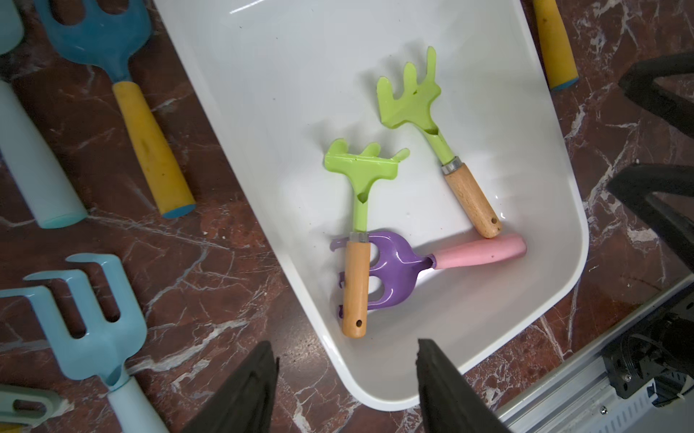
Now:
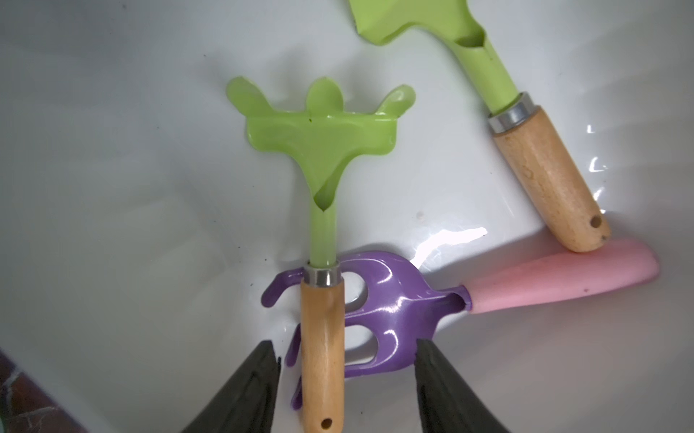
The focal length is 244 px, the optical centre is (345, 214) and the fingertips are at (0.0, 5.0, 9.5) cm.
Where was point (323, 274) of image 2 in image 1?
[362, 235]
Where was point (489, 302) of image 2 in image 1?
[445, 262]
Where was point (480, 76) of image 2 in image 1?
[437, 147]
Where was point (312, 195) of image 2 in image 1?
[356, 195]
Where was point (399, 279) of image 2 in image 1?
[398, 249]
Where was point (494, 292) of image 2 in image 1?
[447, 257]
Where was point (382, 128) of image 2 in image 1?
[391, 166]
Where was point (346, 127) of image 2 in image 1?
[373, 164]
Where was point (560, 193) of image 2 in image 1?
[476, 205]
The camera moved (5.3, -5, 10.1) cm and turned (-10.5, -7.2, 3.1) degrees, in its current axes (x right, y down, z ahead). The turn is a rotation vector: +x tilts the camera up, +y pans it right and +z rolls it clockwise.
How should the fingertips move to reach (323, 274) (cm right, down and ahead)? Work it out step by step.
Same point in image 1: (362, 235)
Lens distortion: small
Without the rotation = (362, 235) rotated by (10.5, 7.2, -3.1) degrees = (393, 188)
Disparity in y = 188 − 274 = -86 px
Pixels from centre = 188 − 214 = -26 px
Depth = (focal length × move down − pixels from centre × move ahead) / disparity = (244 × (-5) − (-26) × 10.1) / (-86) = (-1220 − (-262.6)) / (-86) = -957.4 / (-86) = 11.1 cm
Right of the camera ≈ -1.0 cm
Down from the camera ≈ 2.5 cm
From the fingertips = (right, down, depth) − fingertips = (-1.0, 2.5, 11.1) − (0.0, 5.0, 9.5) = (-1.0, -2.5, 1.6) cm
Would closing now pinch that exact spot? no
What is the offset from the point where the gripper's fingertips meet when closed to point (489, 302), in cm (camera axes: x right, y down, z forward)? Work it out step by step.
Same point in image 1: (445, 262)
Lens distortion: small
Without the rotation = (445, 262) rotated by (10.5, 7.2, -3.1) degrees = (482, 212)
Disparity in y = 212 − 302 = -90 px
Pixels from centre = 212 − 214 = -2 px
Depth = (focal length × move down − pixels from centre × move ahead) / disparity = (244 × (-5) − (-2) × 10.1) / (-90) = (-1220 − (-20.2)) / (-90) = -1199.8 / (-90) = 13.3 cm
Right of the camera ≈ 7.8 cm
Down from the camera ≈ 4.5 cm
From the fingertips = (right, down, depth) − fingertips = (7.8, 4.5, 13.3) − (0.0, 5.0, 9.5) = (7.8, -0.5, 3.8) cm
Would closing now pinch that exact spot? no
